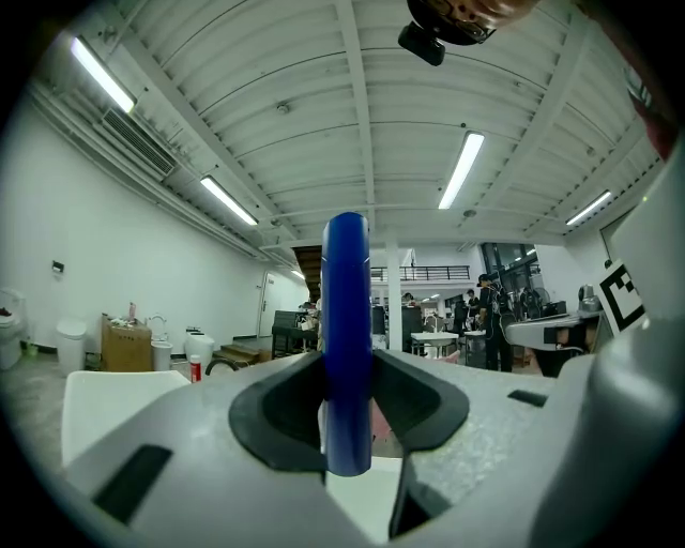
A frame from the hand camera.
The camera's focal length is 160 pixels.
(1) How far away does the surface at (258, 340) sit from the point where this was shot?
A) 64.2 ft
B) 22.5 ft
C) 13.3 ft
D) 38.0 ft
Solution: C)
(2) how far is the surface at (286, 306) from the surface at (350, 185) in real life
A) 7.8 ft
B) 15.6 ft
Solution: B)
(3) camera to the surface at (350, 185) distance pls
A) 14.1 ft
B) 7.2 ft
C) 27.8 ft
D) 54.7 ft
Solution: B)
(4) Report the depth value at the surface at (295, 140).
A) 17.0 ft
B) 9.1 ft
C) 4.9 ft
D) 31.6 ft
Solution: C)
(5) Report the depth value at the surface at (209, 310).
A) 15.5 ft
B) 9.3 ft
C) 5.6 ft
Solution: B)
